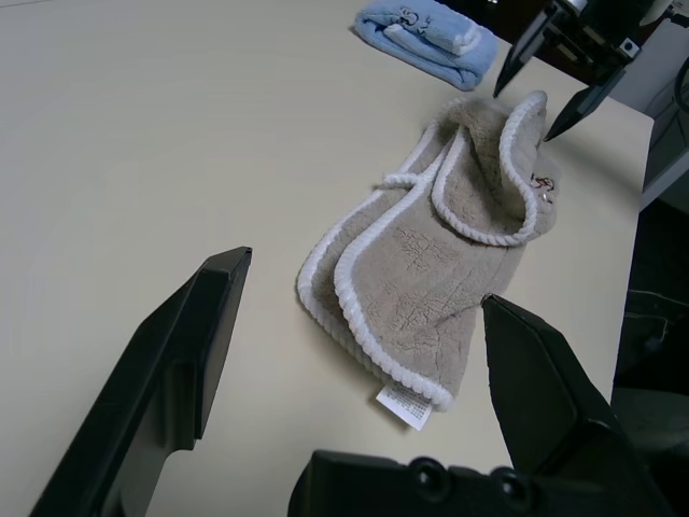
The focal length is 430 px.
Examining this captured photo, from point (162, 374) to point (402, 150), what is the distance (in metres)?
0.36

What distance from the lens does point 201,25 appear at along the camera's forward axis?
47.3 centimetres

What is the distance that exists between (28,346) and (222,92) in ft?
0.91

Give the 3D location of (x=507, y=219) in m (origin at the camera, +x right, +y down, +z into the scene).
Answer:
(0.137, -0.035, 0.355)

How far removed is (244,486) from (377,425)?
0.07m

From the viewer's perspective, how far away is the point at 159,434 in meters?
0.07

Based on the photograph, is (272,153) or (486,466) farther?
(272,153)

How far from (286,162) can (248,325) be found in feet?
0.52

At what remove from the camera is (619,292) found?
1.147 feet

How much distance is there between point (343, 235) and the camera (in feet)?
1.00

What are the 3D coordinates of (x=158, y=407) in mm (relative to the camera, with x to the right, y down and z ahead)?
(-32, 25, 73)

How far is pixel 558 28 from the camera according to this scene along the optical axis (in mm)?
361

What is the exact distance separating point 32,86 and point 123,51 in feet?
0.31

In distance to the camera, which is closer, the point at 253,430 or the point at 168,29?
the point at 253,430

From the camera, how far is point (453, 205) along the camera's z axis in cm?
34.5

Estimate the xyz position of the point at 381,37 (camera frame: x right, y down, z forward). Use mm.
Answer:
(48, -289, 547)

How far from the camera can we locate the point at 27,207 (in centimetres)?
26.9

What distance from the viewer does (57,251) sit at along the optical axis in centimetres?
25.3

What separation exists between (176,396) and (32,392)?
0.572 feet

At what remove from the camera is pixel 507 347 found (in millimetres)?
110

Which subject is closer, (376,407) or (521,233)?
(376,407)
